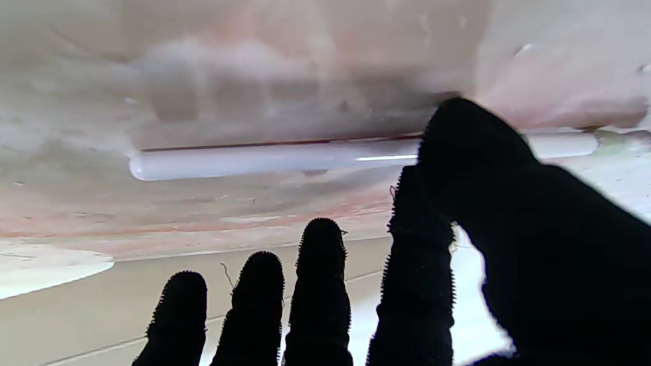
Which is nearer to us in this shot, the surface at x=483, y=84 or the surface at x=48, y=291?
[A] the surface at x=48, y=291
[B] the surface at x=483, y=84
Answer: B
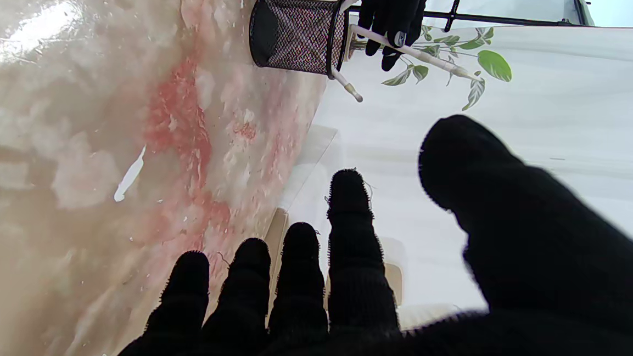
Which is nearer to us in this shot, the surface at x=32, y=97 or the holder at pixel x=298, y=34?
[A] the surface at x=32, y=97
[B] the holder at pixel x=298, y=34
Answer: A
